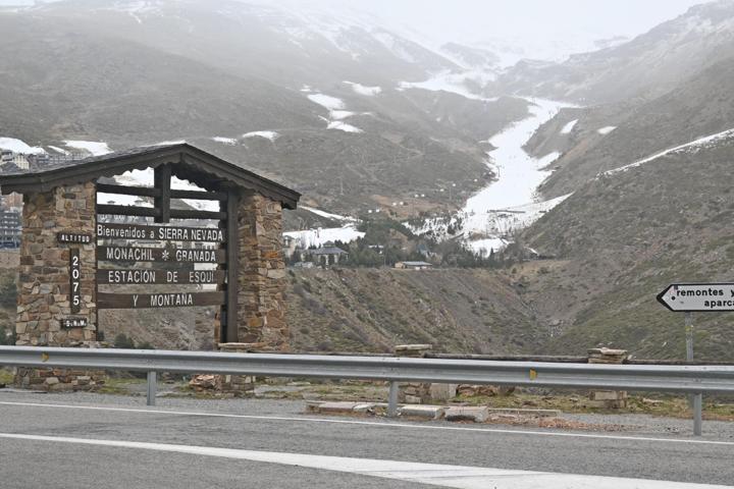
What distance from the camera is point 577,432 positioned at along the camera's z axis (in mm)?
9406

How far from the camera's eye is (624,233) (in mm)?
69875

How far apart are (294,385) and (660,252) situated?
49.1m

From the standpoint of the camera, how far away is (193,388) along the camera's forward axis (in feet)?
49.3

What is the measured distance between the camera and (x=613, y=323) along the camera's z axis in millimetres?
46250

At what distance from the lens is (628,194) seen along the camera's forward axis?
7794 cm

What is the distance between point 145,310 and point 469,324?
78.1 ft

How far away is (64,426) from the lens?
31.1ft

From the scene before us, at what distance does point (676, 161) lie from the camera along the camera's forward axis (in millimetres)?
79312

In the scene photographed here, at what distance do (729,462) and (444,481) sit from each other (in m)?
2.51

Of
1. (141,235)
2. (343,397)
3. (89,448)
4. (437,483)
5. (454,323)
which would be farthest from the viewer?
(454,323)

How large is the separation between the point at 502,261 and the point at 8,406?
63.6 m

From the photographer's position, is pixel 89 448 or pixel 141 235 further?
pixel 141 235

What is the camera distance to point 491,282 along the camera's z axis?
64.2 meters

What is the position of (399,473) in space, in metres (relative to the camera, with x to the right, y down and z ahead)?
(0.24, 1.71, 6.91)

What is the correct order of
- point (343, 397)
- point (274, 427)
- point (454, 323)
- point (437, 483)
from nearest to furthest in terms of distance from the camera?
point (437, 483) → point (274, 427) → point (343, 397) → point (454, 323)

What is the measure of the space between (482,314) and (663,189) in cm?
2520

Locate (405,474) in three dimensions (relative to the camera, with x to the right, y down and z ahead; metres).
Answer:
(0.28, 1.71, 6.87)

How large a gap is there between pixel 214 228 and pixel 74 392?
5249mm

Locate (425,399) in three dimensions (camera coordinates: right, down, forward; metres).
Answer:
(0.88, 2.33, 13.84)

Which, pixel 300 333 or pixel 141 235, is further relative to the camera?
pixel 300 333

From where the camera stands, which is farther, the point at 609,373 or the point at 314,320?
the point at 314,320

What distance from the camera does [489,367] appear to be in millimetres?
10281
